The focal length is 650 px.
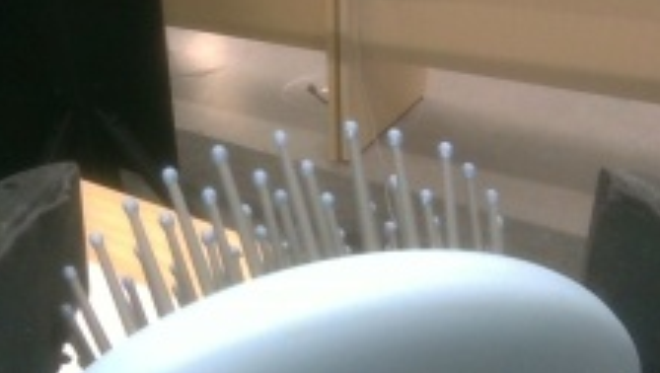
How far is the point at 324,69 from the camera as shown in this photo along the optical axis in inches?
101.82

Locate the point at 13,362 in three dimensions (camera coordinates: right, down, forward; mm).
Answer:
(-37, 21, 73)

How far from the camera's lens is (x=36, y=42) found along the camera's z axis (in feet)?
4.513

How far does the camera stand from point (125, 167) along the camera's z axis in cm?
154.8

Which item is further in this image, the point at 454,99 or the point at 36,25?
the point at 454,99

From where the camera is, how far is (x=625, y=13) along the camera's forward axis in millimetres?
1426

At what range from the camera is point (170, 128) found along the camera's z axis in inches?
56.96

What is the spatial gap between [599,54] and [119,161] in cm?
114.7

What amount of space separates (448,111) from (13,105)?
1.410 metres

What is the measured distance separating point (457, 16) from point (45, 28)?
0.961m

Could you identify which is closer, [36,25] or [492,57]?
[36,25]

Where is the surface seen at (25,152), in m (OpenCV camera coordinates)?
(-0.707, -0.078, 1.431)

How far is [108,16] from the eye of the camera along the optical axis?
1324 millimetres

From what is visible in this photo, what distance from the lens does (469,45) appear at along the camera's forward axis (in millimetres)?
1609

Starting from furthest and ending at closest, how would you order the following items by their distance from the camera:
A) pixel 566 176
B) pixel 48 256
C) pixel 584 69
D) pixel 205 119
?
1. pixel 205 119
2. pixel 566 176
3. pixel 584 69
4. pixel 48 256

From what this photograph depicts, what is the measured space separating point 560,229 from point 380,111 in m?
0.639

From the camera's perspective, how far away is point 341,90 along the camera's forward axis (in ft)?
5.813

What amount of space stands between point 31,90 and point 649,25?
1.361m

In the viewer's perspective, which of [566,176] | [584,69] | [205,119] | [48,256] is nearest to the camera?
[48,256]

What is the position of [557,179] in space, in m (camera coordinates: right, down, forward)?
(0.630, -0.023, 1.856)

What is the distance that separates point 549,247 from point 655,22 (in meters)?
0.555

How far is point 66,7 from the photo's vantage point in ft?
4.387
